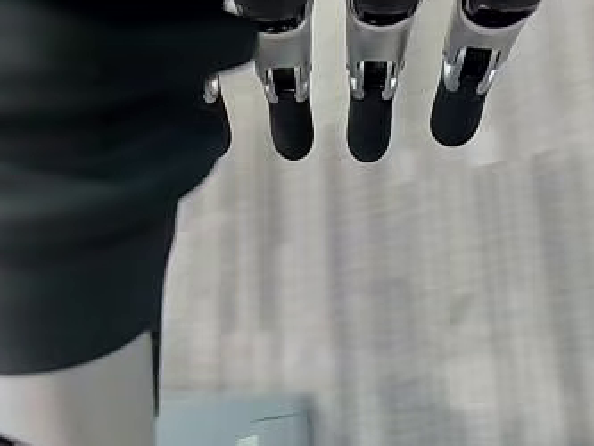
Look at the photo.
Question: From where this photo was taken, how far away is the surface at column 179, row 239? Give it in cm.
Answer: 94.1

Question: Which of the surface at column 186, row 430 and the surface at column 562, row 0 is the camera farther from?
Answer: surface at column 562, row 0

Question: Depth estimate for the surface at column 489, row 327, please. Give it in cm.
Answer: 65.3

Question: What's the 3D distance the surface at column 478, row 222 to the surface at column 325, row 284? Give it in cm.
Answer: 22.1

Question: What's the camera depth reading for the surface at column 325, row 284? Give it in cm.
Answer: 77.9

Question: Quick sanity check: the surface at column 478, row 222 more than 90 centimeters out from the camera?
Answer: Nope

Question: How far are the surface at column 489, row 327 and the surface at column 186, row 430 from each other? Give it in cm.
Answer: 36.7

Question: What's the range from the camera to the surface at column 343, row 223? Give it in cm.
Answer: 78.8

